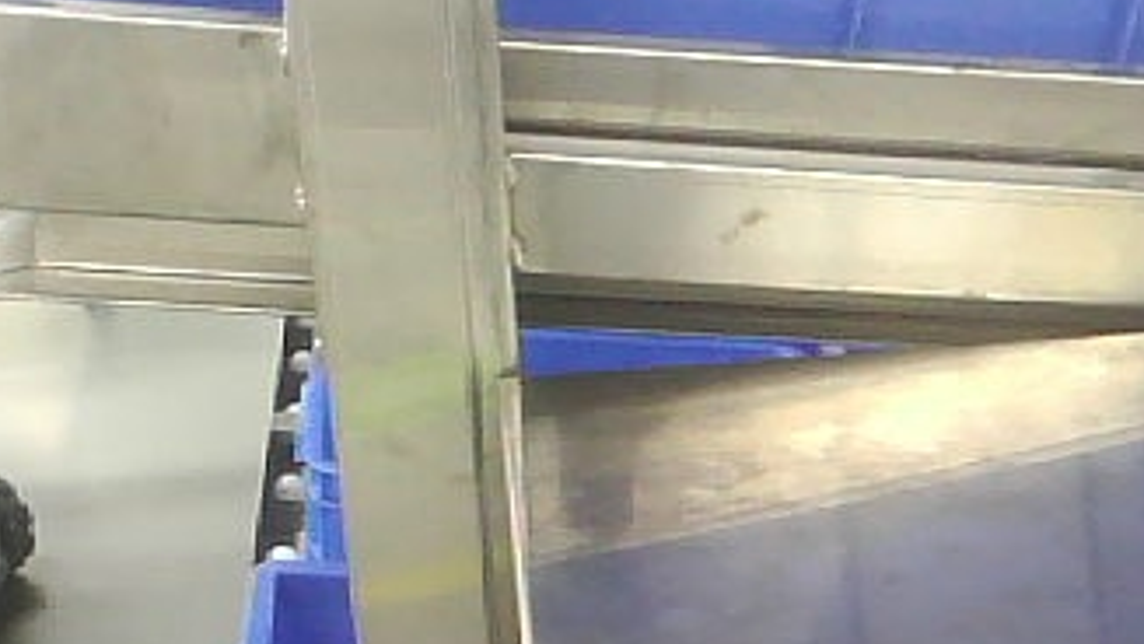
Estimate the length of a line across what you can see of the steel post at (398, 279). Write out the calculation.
Actual size ≈ 6.3 cm
Edge pixels: (317, 285), (513, 273)
Size in the image = √((513 − 317)² + (285 − 273)²) = 196 px
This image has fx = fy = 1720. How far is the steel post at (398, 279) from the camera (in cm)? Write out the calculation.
Depth = focal length × actual size ÷ size in the image = 1720 × 6.3 ÷ 196 = 55.3 cm
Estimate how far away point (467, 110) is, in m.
0.533
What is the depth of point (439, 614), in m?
0.590
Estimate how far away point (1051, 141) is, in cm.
59.1
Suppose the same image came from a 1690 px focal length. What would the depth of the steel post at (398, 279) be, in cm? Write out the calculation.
Depth = focal length × actual size ÷ size in the image = 1690 × 6.3 ÷ 196 = 54.3 cm
